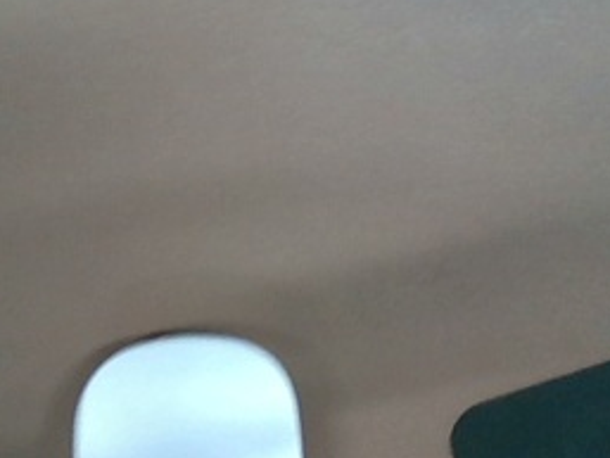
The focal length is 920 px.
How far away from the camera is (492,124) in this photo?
0.801 feet

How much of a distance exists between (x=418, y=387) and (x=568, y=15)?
10.7 centimetres

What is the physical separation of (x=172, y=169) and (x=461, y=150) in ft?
0.248

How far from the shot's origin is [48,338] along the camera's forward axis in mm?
238

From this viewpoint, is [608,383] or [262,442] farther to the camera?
[608,383]

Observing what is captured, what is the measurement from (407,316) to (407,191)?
3.6 cm

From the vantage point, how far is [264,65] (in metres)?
0.229

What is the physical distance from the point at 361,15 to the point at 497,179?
2.24 inches

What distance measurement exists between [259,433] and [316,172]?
70 millimetres

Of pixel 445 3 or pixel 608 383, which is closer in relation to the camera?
pixel 445 3

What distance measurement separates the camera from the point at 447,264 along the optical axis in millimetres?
252

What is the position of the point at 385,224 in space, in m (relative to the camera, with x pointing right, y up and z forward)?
(0.021, 0.001, 0.246)

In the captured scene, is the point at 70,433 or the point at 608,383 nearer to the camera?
the point at 70,433

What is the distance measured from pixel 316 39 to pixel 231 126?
30 mm

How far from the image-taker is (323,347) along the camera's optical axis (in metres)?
0.253

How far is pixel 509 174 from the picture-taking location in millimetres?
249

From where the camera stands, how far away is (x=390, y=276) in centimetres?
25.0

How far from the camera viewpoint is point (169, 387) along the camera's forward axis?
237 mm

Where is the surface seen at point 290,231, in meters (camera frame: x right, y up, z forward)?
(-0.004, -0.001, 0.242)

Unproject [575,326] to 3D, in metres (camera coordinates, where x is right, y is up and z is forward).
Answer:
(0.077, -0.028, 0.264)

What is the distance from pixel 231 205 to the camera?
0.778 ft
